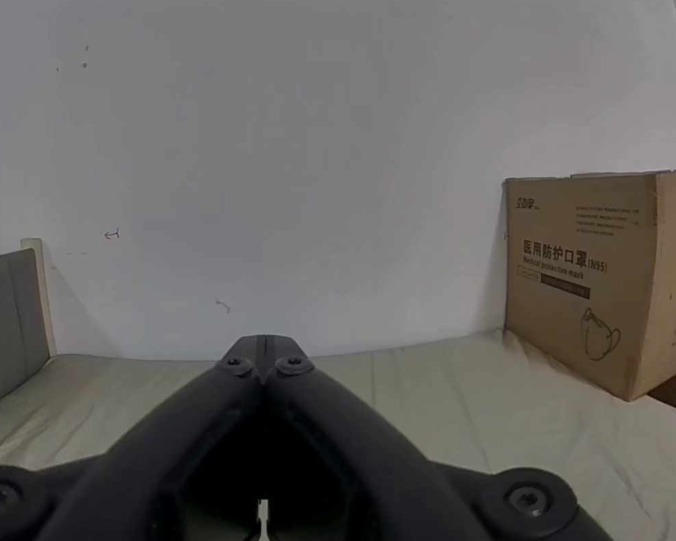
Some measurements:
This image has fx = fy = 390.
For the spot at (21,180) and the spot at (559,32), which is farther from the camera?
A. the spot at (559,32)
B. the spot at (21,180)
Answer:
A. the spot at (559,32)
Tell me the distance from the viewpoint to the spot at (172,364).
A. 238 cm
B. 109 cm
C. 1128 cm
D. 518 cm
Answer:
B. 109 cm
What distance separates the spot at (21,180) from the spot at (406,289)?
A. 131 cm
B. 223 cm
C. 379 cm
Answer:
A. 131 cm
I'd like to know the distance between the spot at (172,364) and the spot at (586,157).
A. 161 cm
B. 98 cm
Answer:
A. 161 cm
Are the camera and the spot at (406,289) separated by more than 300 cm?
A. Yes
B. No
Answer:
B. No
